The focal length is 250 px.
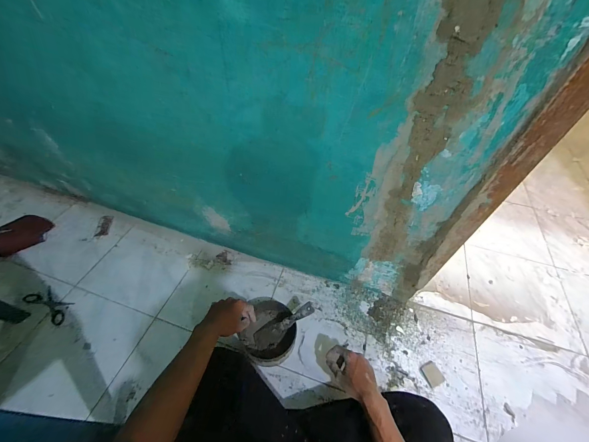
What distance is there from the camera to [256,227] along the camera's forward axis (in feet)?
2.422

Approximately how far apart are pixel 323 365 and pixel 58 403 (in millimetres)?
650

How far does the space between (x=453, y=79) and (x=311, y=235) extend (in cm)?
45.4

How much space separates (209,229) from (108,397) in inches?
19.19

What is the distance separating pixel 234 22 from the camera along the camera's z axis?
14.84 inches

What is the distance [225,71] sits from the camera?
43.4 cm

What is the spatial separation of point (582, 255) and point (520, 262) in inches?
9.49

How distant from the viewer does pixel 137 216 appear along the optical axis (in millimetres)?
970

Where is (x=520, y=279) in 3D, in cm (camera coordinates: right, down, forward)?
(75.8, 19.8, 84.3)

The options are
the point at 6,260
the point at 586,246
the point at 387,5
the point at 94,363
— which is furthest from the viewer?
the point at 586,246

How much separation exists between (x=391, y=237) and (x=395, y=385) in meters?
0.390

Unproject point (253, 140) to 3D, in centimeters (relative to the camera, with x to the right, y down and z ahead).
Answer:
(-8.4, -16.7, 51.8)

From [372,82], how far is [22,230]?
3.909 ft

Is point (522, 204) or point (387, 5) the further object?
point (522, 204)

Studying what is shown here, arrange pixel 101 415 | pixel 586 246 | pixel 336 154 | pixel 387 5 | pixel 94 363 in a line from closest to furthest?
pixel 387 5, pixel 336 154, pixel 101 415, pixel 94 363, pixel 586 246

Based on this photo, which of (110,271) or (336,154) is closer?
(336,154)

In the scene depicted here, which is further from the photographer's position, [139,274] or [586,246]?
[586,246]

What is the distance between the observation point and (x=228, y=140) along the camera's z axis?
54.1 cm

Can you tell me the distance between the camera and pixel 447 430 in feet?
1.522

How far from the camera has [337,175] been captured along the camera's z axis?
51.8 centimetres

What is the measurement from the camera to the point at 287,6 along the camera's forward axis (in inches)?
13.41

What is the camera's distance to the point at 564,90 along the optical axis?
312 millimetres

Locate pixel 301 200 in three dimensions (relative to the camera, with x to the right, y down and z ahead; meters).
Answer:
(0.017, -0.050, 0.609)
